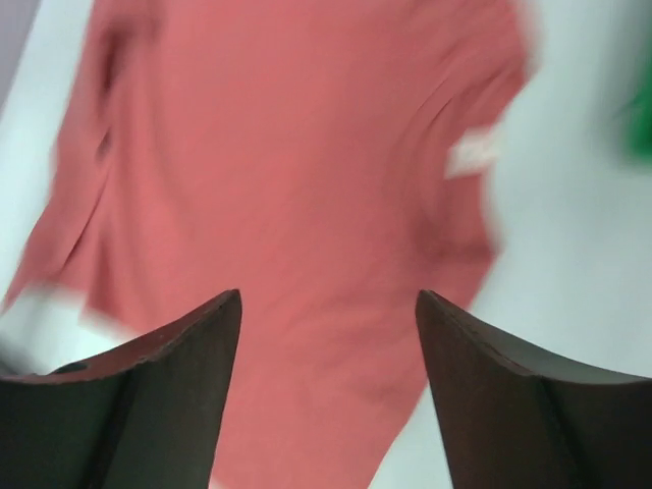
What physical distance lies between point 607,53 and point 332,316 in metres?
0.312

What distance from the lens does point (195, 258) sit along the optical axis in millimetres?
430

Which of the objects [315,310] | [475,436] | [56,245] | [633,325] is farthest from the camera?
[56,245]

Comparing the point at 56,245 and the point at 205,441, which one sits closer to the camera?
the point at 205,441

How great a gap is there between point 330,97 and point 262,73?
8.2 cm

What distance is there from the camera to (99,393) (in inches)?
2.62

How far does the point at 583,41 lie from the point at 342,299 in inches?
11.49

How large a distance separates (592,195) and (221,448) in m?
0.405

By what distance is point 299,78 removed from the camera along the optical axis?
39.9 cm

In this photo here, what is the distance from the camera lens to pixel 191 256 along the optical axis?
0.432m

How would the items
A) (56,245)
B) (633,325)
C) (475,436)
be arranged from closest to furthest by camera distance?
(475,436)
(633,325)
(56,245)

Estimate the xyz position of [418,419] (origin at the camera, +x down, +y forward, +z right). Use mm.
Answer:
(138, 350, 76)

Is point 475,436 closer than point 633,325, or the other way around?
point 475,436

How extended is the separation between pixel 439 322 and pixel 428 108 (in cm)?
28.3

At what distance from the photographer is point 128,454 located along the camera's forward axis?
0.253 ft

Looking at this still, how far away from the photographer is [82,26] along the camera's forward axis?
50.9cm

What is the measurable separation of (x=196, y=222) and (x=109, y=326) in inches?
6.38

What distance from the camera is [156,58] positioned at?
0.461 m

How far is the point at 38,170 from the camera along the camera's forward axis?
52.0 cm

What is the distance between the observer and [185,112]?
1.456 ft

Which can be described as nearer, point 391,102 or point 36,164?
point 391,102

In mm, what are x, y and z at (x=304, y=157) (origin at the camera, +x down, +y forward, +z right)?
(-97, 394, -24)

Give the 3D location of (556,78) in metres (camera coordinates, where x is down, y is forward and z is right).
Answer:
(-0.146, 0.327, 0.186)
